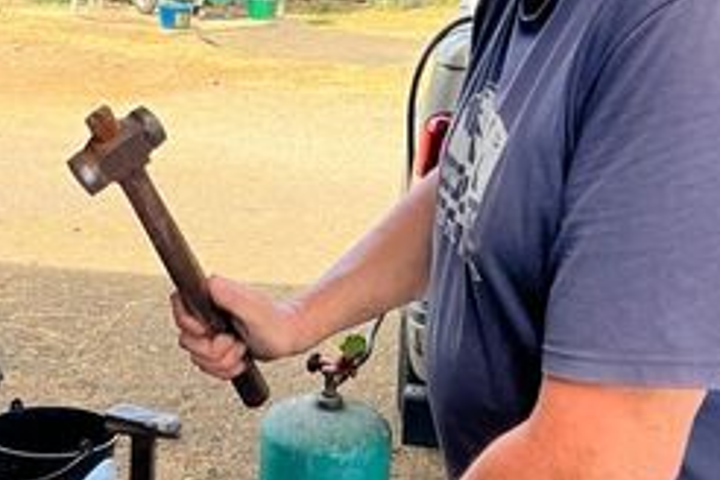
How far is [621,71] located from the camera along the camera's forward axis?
1.37 meters

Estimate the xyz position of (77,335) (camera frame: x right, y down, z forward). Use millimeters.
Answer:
(-1081, 364, 5530)

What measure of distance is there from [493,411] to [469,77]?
0.42 m

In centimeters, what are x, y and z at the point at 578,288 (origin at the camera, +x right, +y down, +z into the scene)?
(20, 4, 136)

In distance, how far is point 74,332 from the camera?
5564mm

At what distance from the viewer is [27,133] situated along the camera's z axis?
9492 millimetres

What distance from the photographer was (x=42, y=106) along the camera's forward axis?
1044 centimetres

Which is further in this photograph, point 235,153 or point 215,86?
point 215,86

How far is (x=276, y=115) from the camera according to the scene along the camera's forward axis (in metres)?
10.4

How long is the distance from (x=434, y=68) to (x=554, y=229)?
223 cm

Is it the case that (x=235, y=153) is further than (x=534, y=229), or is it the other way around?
(x=235, y=153)

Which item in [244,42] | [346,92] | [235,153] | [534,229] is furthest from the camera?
[244,42]

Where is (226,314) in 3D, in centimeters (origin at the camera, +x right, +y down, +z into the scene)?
(-20, 11, 217)

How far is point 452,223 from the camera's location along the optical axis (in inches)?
67.1

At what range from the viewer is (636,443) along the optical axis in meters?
1.36

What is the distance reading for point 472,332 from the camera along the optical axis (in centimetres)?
166

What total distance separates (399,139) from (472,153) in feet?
26.3

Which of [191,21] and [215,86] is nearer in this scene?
[215,86]

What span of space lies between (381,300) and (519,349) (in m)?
0.63

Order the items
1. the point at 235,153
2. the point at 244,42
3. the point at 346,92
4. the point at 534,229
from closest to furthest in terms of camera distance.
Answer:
the point at 534,229
the point at 235,153
the point at 346,92
the point at 244,42

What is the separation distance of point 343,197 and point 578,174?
21.4 ft

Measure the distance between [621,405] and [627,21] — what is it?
357 millimetres

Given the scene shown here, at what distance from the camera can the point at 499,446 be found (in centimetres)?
141
